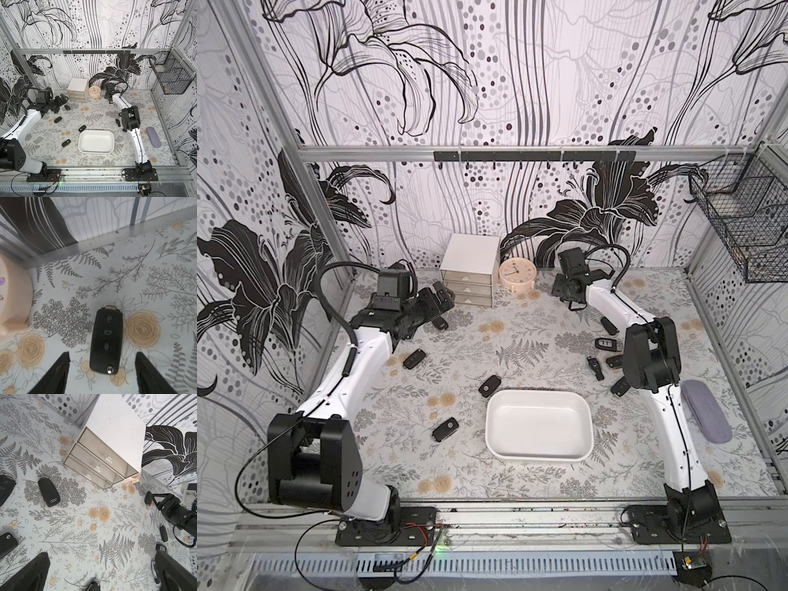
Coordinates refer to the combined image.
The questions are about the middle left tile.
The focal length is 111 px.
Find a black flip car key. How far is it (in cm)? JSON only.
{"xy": [106, 341], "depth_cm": 12.0}
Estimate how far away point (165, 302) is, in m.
0.136
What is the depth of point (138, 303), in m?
0.141
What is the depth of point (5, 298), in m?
0.125
